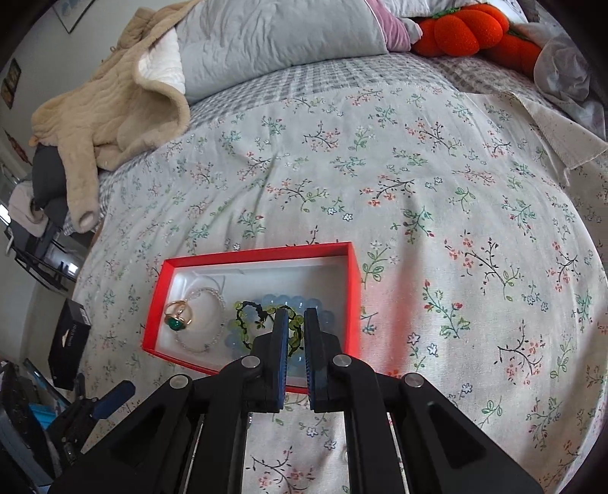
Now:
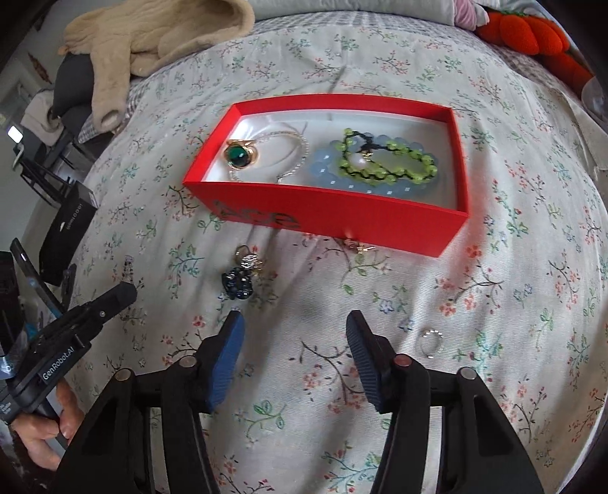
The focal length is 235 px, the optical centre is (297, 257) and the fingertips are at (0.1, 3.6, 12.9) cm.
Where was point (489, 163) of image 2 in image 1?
[421, 260]
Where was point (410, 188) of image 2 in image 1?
[301, 358]
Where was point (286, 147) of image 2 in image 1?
[211, 306]
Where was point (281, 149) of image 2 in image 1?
[208, 309]
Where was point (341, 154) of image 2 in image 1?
[240, 328]
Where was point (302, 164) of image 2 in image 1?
[220, 334]
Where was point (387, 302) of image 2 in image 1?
[311, 428]
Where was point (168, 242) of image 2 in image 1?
[151, 375]
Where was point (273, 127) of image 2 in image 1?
[201, 280]
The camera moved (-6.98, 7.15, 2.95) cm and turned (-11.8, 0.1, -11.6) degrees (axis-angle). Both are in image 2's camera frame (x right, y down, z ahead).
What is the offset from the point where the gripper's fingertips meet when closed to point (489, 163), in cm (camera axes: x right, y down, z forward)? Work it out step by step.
In image 1: (421, 260)
Lens distortion: too large to triangulate
Depth: about 14.7 cm
Right of the camera: about 17.5 cm
Down from the camera: about -8.5 cm
Offset = (right, down, depth) - fingertips = (17.5, -8.5, 14.7) - (0.1, 3.6, 12.9) = (17.4, -12.1, 1.8) cm
Between the fingers? no
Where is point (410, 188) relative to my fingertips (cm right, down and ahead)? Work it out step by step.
In image 1: (301, 358)
Lens distortion: too large to triangulate
Depth: about 11.5 cm
Right of the camera: about 6.3 cm
Down from the camera: about -3.8 cm
Offset = (right, down, depth) - fingertips = (6.3, -3.8, 11.5) - (0.1, 3.6, 12.9) = (6.2, -7.4, -1.4) cm
Between the fingers? no
